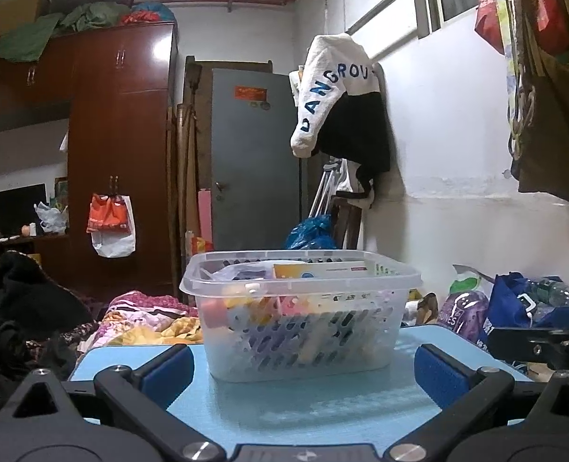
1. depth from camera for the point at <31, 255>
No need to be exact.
The range from the camera to the point at <31, 255> is 224cm.
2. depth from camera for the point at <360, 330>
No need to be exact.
The range from the camera to the point at <360, 330> is 41cm.
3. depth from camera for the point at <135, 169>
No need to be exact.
The range from the camera to the point at <135, 169> is 240cm.
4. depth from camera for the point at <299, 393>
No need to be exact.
The range from the camera to the point at <299, 393> is 37cm.
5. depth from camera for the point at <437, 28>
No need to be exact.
The range from the camera to the point at <437, 28> is 122cm.
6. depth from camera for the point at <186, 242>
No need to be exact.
The range from the camera to the point at <186, 242> is 274cm.
